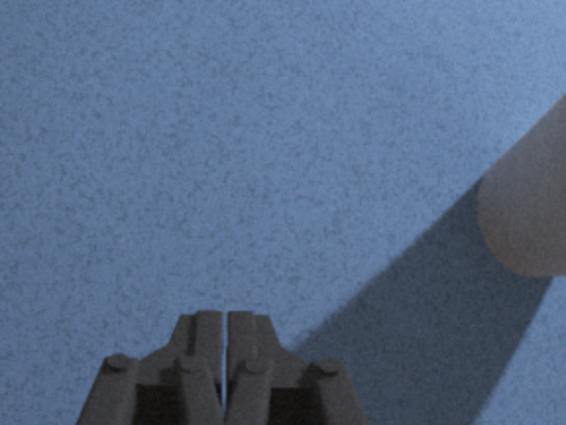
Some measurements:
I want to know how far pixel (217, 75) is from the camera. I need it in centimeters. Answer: 23.0
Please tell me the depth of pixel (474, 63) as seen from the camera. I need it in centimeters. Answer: 26.9
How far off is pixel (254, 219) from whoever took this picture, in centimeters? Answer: 22.0
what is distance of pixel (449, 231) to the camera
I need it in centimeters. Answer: 24.3
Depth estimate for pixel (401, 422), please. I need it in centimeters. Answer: 21.8
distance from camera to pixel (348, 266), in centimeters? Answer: 22.7
